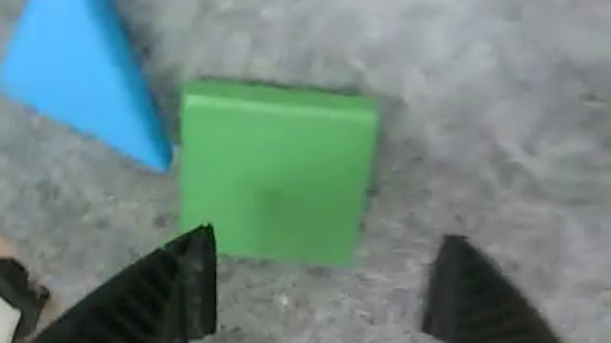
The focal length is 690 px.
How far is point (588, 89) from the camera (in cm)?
12.7
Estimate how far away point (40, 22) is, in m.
0.118
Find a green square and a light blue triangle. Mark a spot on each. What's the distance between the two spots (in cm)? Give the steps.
Green square: at (276, 172), depth: about 13.1 cm
Light blue triangle: at (81, 55), depth: about 12.1 cm
Gap in the image plane: about 4.0 cm
Depth gap = 13.1 - 12.1 = 1.0 cm
Distance = sqrt(gap in the image plane^2 + depth gap^2) = sqrt(4.0^2 + 1.0^2) = 4.1 cm
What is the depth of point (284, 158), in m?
0.129
